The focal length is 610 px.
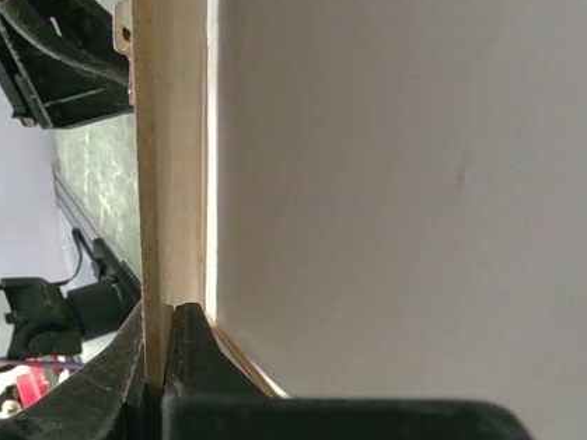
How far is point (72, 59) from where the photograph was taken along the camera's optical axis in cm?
36.8

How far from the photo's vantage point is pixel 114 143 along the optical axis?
609 millimetres

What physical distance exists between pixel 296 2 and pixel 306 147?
0.237ft

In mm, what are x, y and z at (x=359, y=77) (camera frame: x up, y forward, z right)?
(63, 280, 28)

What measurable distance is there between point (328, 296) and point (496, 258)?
11.5 cm

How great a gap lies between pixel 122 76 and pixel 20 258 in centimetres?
63.1

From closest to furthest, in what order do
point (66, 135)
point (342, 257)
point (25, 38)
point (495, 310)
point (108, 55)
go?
1. point (495, 310)
2. point (342, 257)
3. point (25, 38)
4. point (108, 55)
5. point (66, 135)

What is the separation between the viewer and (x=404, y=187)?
0.276 m

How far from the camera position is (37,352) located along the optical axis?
1.994 feet

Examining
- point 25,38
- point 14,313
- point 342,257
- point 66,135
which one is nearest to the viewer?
point 342,257

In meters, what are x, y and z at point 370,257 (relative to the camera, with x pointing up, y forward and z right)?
(-0.018, 0.305, 0.036)

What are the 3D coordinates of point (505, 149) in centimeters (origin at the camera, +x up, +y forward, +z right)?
(2.5, 23.2, 7.4)

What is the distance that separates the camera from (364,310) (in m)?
0.320

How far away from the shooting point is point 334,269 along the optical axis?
332 mm

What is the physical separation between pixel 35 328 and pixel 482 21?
53.6cm

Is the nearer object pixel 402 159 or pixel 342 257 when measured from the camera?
pixel 402 159

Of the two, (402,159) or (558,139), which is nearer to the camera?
(558,139)

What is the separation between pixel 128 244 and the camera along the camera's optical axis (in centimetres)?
65.5

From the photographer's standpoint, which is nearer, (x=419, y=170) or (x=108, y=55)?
(x=419, y=170)

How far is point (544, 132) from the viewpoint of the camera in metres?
0.219

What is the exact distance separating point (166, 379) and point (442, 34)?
0.625 feet

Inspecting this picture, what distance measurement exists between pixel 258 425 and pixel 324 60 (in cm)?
27.8

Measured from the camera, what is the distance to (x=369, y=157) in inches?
11.38
